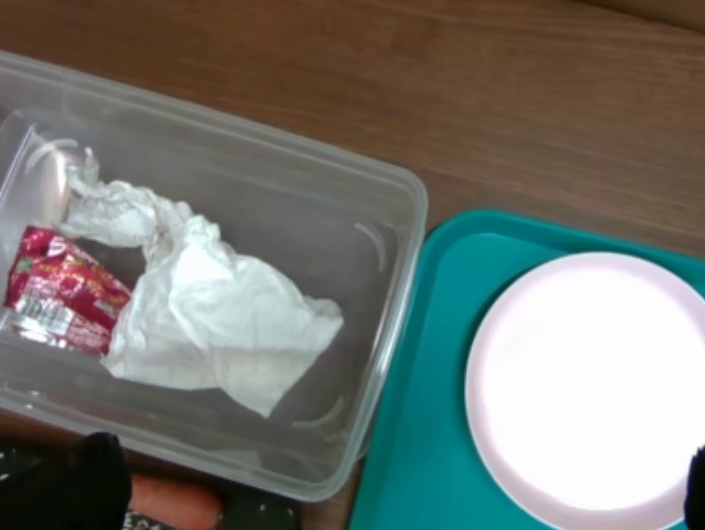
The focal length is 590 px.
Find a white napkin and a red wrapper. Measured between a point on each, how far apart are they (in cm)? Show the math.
White napkin: at (221, 328), depth ≈ 37.6 cm
Red wrapper: at (69, 295), depth ≈ 38.1 cm
Difference across the image ≈ 10.3 cm
Depth difference = 38.1 − 37.6 = 0.5 cm
Total distance = √(difference across the image² + depth difference²) = √(10.3² + 0.5²) = 10.3 cm
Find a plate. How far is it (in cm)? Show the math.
Position in the image: (602, 377)
Opposite edges: (516, 503), (686, 283)
Size in the image = √((686 − 516)² + (503 − 283)²) = 278 px
Physical size ≈ 18.9 cm
Distance from the camera = focal length × physical size / size in the image = 590 × 18.9 / 278 = 40.1 cm
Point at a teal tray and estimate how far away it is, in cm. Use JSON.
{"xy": [438, 529], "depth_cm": 39.3}
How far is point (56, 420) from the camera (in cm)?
33.8
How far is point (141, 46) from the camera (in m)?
0.453
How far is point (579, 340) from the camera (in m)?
0.409
